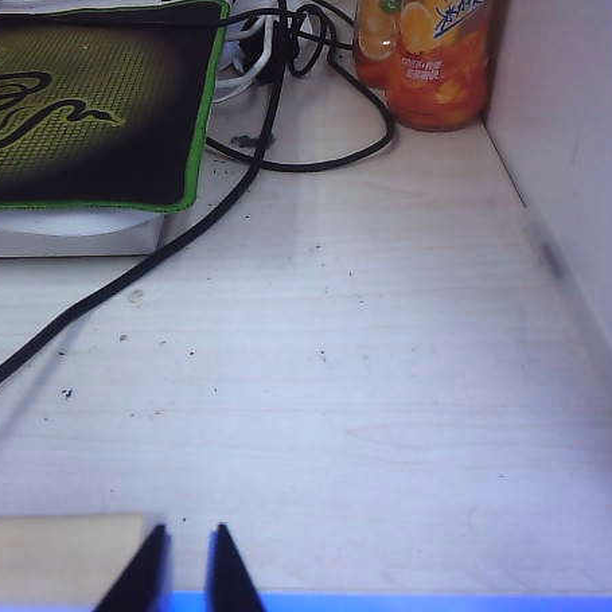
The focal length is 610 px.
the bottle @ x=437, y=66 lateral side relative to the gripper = right
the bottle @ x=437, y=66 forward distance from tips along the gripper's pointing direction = 34 cm
